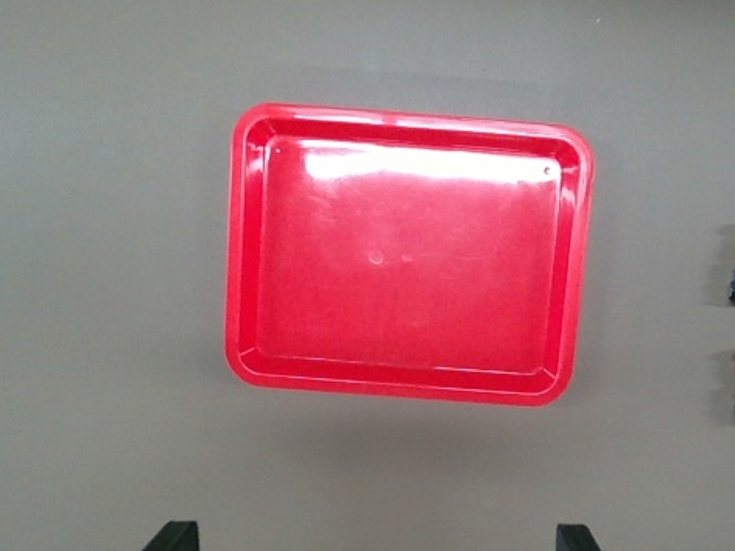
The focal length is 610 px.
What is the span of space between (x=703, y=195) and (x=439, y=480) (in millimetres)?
385

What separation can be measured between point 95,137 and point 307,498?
0.412 metres

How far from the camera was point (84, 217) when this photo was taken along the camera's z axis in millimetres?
613

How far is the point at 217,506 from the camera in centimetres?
62.4

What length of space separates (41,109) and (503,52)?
44.4 centimetres

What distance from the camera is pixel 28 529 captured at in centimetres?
64.2

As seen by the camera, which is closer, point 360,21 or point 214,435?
point 360,21

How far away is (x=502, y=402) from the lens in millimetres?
565

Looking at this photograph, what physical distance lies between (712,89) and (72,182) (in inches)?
24.46

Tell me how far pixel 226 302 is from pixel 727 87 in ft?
1.705

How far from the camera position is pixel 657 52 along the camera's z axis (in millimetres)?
558

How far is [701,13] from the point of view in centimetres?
55.2

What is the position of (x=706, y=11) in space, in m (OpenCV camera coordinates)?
(0.318, -0.248, 0.552)

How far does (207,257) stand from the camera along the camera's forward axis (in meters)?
0.607

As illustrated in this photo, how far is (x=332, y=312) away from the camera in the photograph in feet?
1.971

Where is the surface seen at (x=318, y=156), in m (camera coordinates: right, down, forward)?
(-0.046, -0.113, 0.591)

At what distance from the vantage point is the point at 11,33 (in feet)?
1.988

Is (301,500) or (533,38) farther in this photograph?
(301,500)

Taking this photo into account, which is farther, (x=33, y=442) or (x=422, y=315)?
(x=33, y=442)

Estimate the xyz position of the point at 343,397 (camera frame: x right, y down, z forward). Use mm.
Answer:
(-24, 123, 605)
